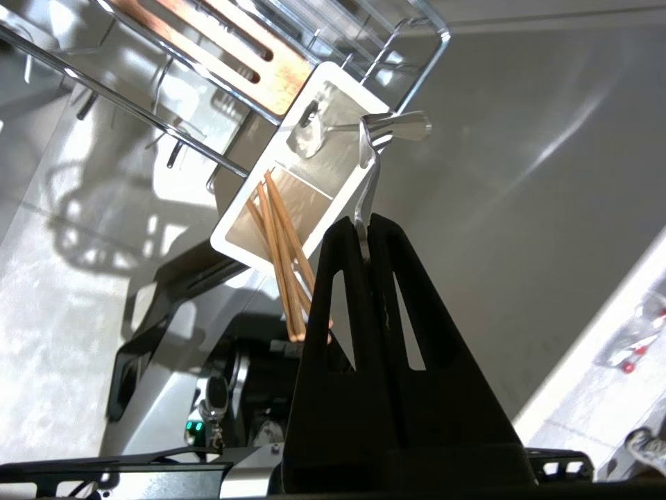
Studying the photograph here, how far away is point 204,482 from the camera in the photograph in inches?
17.39

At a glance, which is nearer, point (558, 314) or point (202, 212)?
point (558, 314)

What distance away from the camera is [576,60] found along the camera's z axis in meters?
0.302

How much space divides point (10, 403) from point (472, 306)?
3.558 feet

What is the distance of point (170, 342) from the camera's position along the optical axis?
752 millimetres

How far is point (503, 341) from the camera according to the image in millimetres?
254

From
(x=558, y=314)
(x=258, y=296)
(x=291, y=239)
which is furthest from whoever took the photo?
(x=258, y=296)

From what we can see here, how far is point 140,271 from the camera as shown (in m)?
0.942

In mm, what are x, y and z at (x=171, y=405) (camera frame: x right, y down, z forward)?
(-283, 270, 776)

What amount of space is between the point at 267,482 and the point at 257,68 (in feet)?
1.286

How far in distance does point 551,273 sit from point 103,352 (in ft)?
3.245

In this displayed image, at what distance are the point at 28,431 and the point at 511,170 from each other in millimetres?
1160

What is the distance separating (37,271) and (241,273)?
0.464m

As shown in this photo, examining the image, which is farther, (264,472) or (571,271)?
(264,472)

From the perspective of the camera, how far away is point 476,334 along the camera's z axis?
27.3 cm

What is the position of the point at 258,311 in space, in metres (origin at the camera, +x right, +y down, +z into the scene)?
(-0.127, 0.104, 0.761)

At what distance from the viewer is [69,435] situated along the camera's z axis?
103.0cm

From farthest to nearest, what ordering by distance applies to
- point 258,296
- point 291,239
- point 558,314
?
point 258,296 > point 291,239 > point 558,314

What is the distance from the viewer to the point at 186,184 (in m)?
0.905

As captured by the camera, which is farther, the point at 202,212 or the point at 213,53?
the point at 202,212

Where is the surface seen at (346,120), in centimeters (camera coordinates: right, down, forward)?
(1.0, -9.6, 33.7)

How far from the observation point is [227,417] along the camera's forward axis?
0.789m

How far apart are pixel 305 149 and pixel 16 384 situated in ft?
3.188
